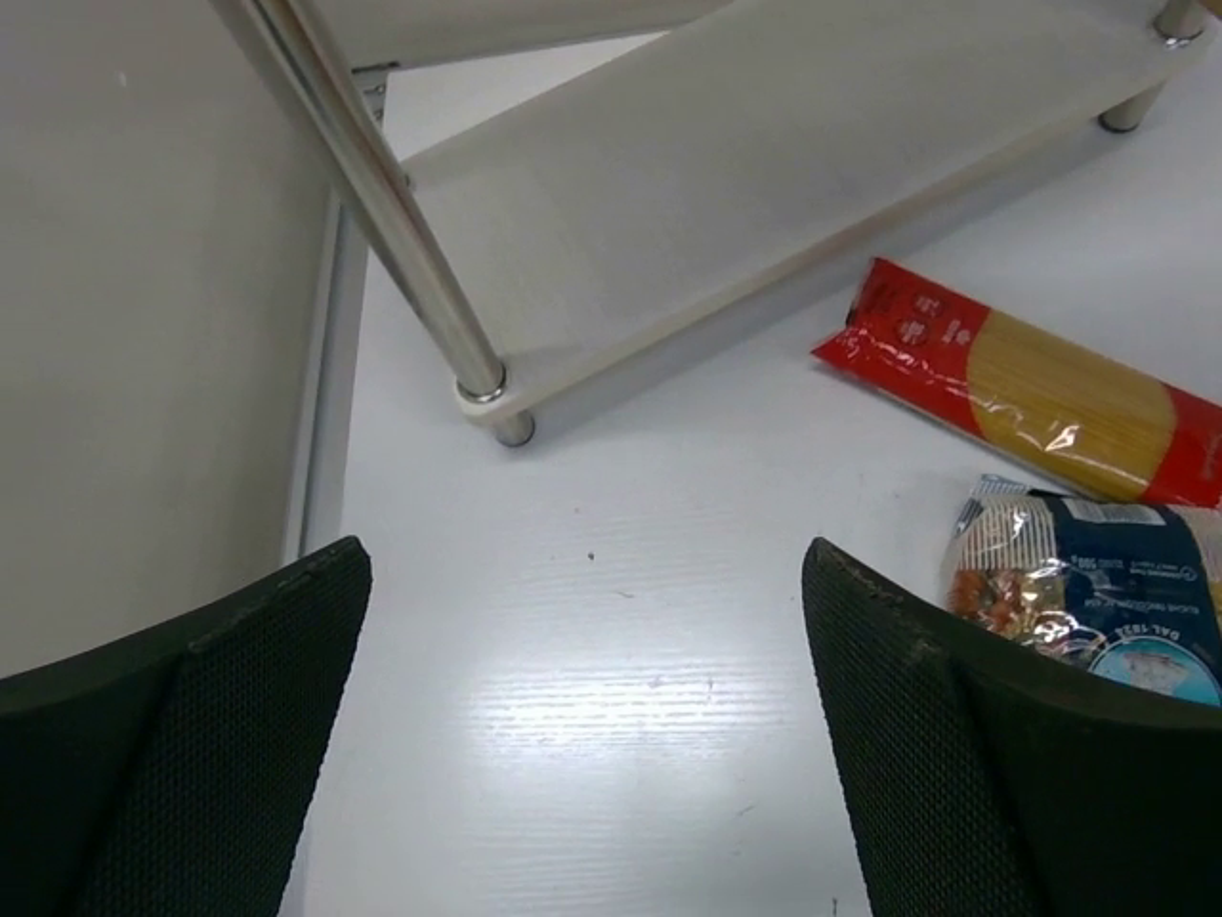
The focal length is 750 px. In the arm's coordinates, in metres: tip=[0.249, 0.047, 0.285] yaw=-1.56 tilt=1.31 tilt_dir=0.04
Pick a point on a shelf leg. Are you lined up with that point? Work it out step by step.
Shelf leg: pixel (287, 39)
Spot straight below the gripper: (667, 708)
Offset right in the picture ≈ -0.087 m
Offset up in the picture ≈ 0.153 m
Picture right, in the arm's axes = (cos(yaw), sin(yaw)) = (cos(-1.56), sin(-1.56)) = (0.011, -1.000)
Picture up, in the arm's axes = (-sin(yaw), cos(yaw)) = (1.000, 0.011)
Move = offset right * picture right + offset up * picture up = -0.087 * (0.011, -1.000) + 0.153 * (1.000, 0.011) = (0.152, 0.089) m
New position = tip + move = (0.249, 0.047) + (0.152, 0.089) = (0.401, 0.136) m
Length of the move = sqrt(0.152^2 + 0.089^2) = 0.176 m
Lined up (within 0.02 m)? 0.176 >= 0.02, so no
